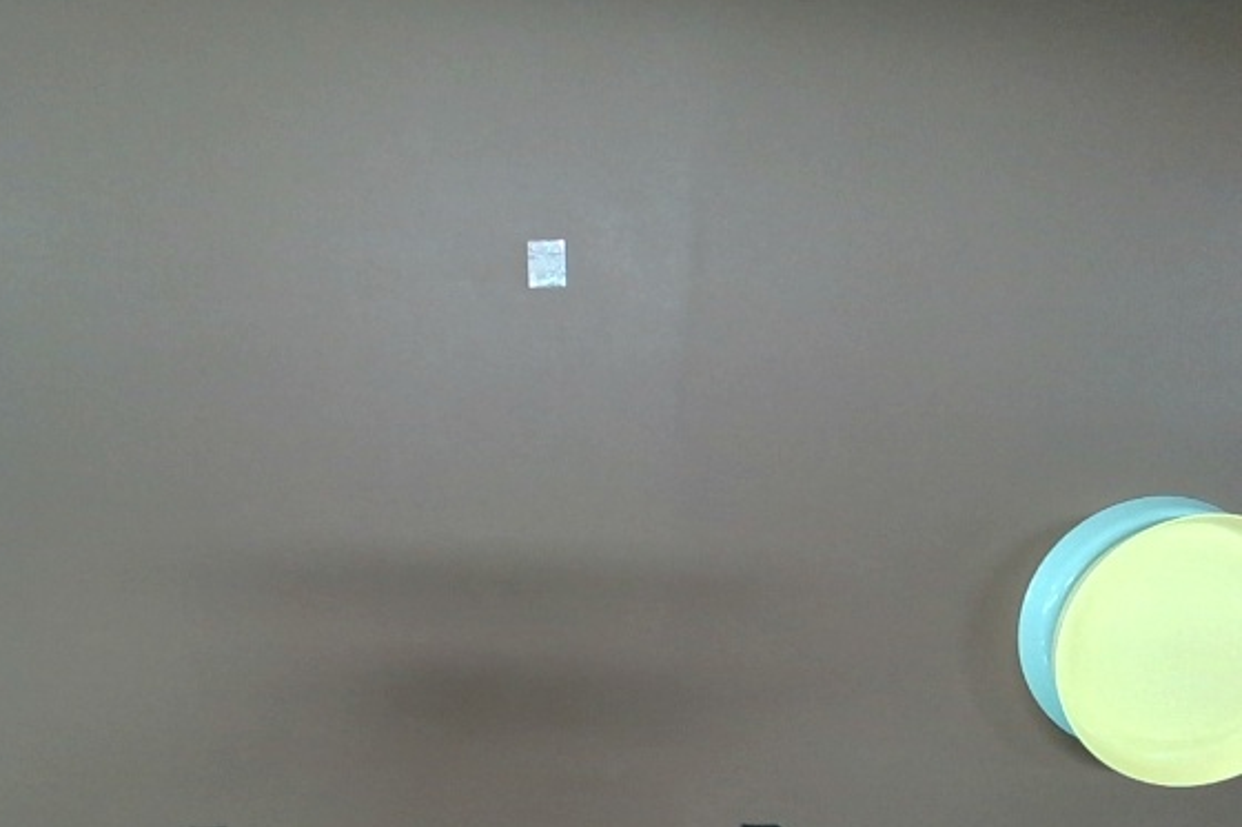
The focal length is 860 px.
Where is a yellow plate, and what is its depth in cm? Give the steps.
Pixel: (1149, 624)
Edges: (1148, 528), (1148, 781)
Size in pixels = 781 - 528 = 253 px
True size ≈ 17.3 cm
Distance from the camera = focal length × true size / size in pixels = 860 × 17.3 / 253 = 58.8 cm
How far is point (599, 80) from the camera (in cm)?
53.1
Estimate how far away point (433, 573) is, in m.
0.581
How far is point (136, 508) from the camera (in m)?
0.576
